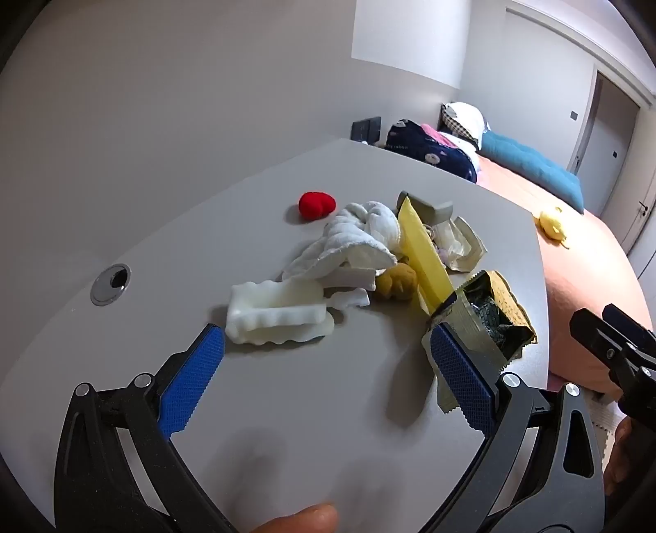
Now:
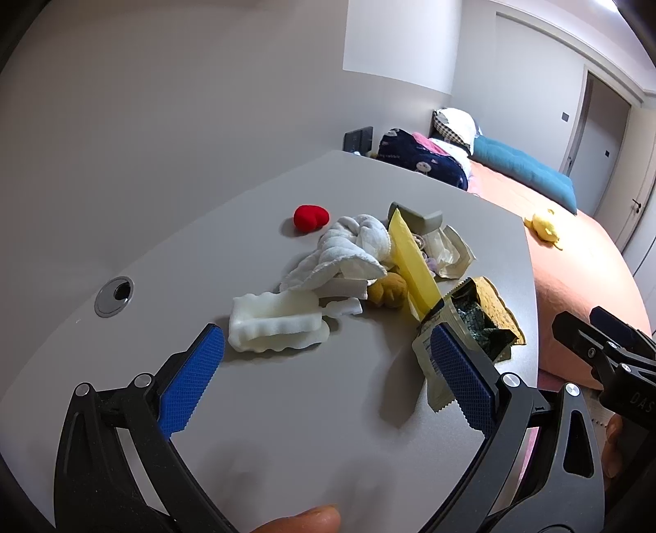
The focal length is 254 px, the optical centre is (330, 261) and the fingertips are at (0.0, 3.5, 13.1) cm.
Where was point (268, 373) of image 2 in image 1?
[270, 367]
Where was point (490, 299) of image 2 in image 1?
[502, 294]
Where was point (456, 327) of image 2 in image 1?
[468, 322]
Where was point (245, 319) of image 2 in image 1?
[244, 308]
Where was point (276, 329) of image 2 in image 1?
[276, 320]
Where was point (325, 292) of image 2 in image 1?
[330, 282]
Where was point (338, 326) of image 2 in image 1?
[343, 319]
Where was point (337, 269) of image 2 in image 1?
[344, 257]
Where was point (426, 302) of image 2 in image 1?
[437, 295]
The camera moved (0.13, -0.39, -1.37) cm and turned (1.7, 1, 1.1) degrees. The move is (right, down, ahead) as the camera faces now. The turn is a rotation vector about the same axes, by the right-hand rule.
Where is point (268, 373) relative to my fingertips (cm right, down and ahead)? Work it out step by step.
Match in image 1: (270, 367)
Lens distortion: small
With the camera's turn undone = (270, 367) rotated by (-1.7, -1, -1.1) degrees = (267, 378)
Disparity in y = 378 - 373 = 5 px, too small to triangulate
Depth by eye ≈ 18.8 cm
Right of the camera ≈ -5.0 cm
Down from the camera ≈ 9.1 cm
From the fingertips = (right, down, depth) - fingertips = (-5.0, 9.1, 18.8) - (0.0, 3.5, 13.1) = (-5.0, 5.6, 5.7) cm
Between the fingers? no
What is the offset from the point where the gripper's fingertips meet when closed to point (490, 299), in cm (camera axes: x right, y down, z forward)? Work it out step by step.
Match in image 1: (502, 294)
Lens distortion: too large to triangulate
Depth by eye ≈ 23.2 cm
Right of the camera ≈ 17.3 cm
Down from the camera ≈ 4.0 cm
From the fingertips = (right, down, depth) - fingertips = (17.3, 4.0, 23.2) - (0.0, 3.5, 13.1) = (17.3, 0.5, 10.1) cm
Between the fingers? no
